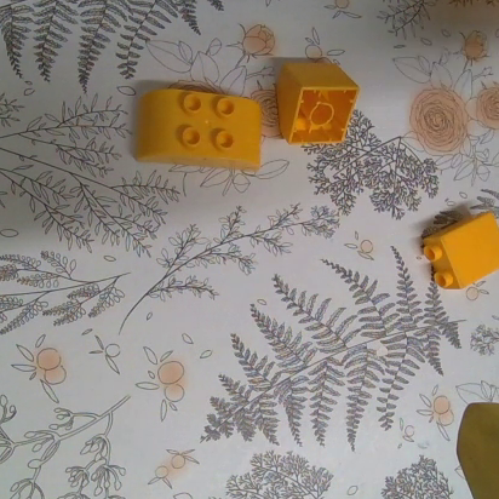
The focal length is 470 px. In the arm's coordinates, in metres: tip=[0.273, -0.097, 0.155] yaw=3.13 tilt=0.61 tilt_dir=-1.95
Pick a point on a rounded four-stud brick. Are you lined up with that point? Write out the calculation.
Rounded four-stud brick: pixel (195, 125)
Where the gripper would land if lowered vertically: (152, 357)
Offset right in the picture ≈ 0.018 m
Offset up in the picture ≈ 0.109 m
Picture right, in the arm's axes = (cos(yaw), sin(yaw)) = (cos(3.13), sin(3.13)) = (-1.000, 0.012)
Picture up, in the arm's axes = (-sin(yaw), cos(yaw)) = (-0.012, -1.000)
Move = offset right · picture right + offset up · picture up = 0.018 · (-1.000, 0.012) + 0.109 · (-0.012, -1.000) = (-0.019, -0.109) m
Goal = tip + move = (0.273, -0.097) + (-0.019, -0.109) = (0.254, -0.206) m
Length of the move = √((-0.019)² + (-0.109)²) = 0.111 m
Lined up (within 0.02 m)? 0.111 ≥ 0.02, so no
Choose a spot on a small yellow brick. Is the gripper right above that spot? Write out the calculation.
Small yellow brick: pixel (464, 250)
Where the gripper would land if lowered vertically: (152, 357)
Offset right in the picture ≈ 0.168 m
Offset up in the picture ≈ 0.052 m
Picture right, in the arm's axes = (cos(yaw), sin(yaw)) = (cos(3.13), sin(3.13)) = (-1.000, 0.012)
Picture up, in the arm's axes = (-sin(yaw), cos(yaw)) = (-0.012, -1.000)
Move = offset right · picture right + offset up · picture up = 0.168 · (-1.000, 0.012) + 0.052 · (-0.012, -1.000) = (-0.169, -0.050) m
Goal = tip + move = (0.273, -0.097) + (-0.169, -0.050) = (0.104, -0.147) m
Length of the move = √((-0.169)² + (-0.050)²) = 0.176 m
Lined up (within 0.02 m)? 0.176 ≥ 0.02, so no
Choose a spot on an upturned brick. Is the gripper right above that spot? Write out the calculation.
Upturned brick: pixel (316, 99)
Where the gripper would land if lowered vertically: (152, 357)
Offset right in the picture ≈ 0.080 m
Offset up in the picture ≈ 0.125 m
Picture right, in the arm's axes = (cos(yaw), sin(yaw)) = (cos(3.13), sin(3.13)) = (-1.000, 0.012)
Picture up, in the arm's axes = (-sin(yaw), cos(yaw)) = (-0.012, -1.000)
Move = offset right · picture right + offset up · picture up = 0.080 · (-1.000, 0.012) + 0.125 · (-0.012, -1.000) = (-0.082, -0.124) m
Goal = tip + move = (0.273, -0.097) + (-0.082, -0.124) = (0.191, -0.221) m
Length of the move = √((-0.082)² + (-0.124)²) = 0.149 m
Lined up (within 0.02 m)? 0.149 ≥ 0.02, so no
